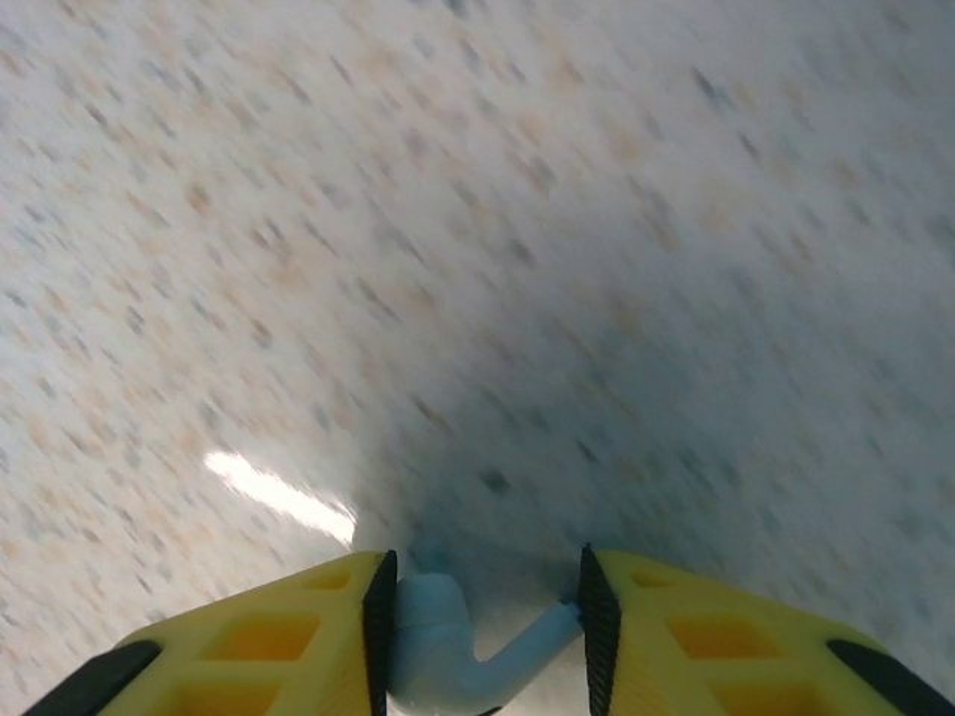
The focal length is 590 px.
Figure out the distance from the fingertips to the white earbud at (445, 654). Approx. 1.4 cm.
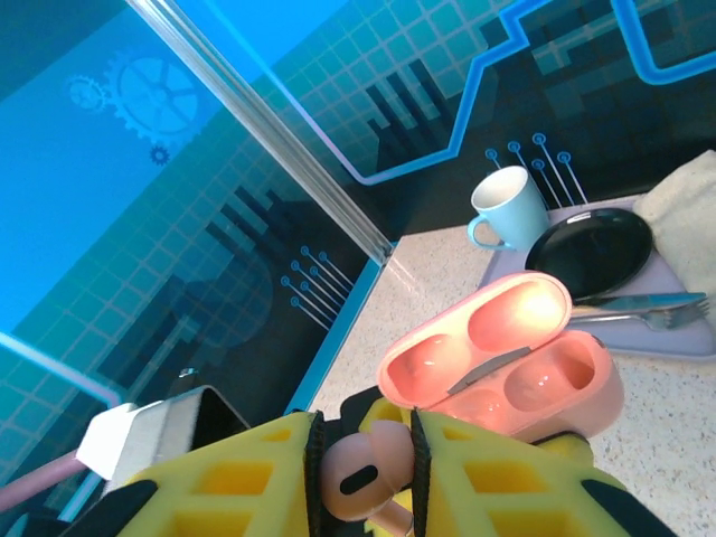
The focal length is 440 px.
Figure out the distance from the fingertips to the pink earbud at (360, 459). Approx. 0.7 cm.
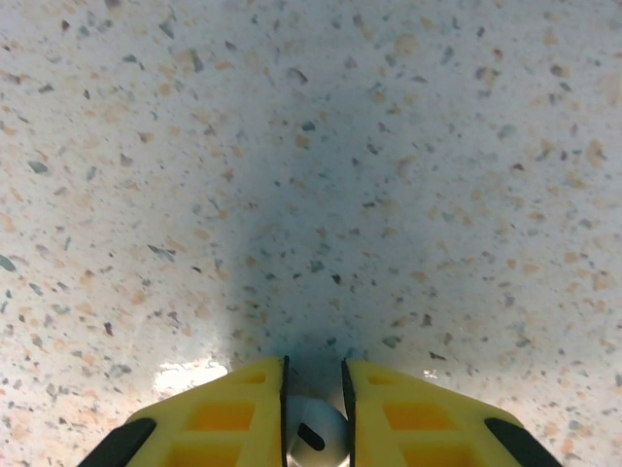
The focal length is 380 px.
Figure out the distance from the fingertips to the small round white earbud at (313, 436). Approx. 1.3 cm.
